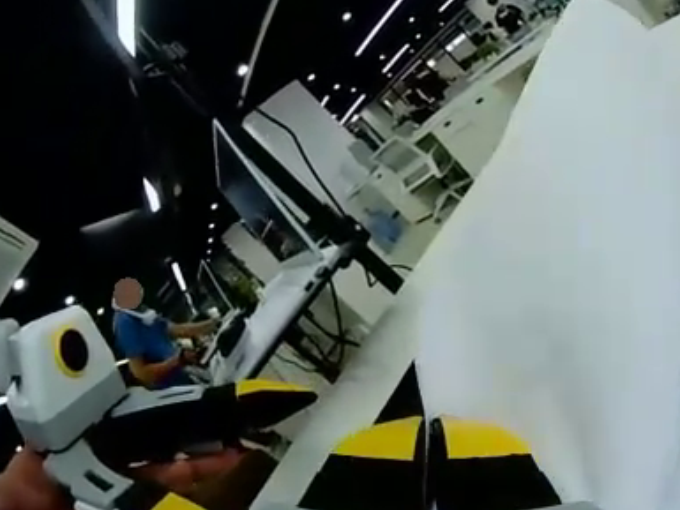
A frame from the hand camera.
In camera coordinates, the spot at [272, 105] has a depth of 470.5 cm.
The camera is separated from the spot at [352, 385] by 47.6 cm.
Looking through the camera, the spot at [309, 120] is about 472.2 cm away.
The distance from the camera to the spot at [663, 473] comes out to 9.5 cm.
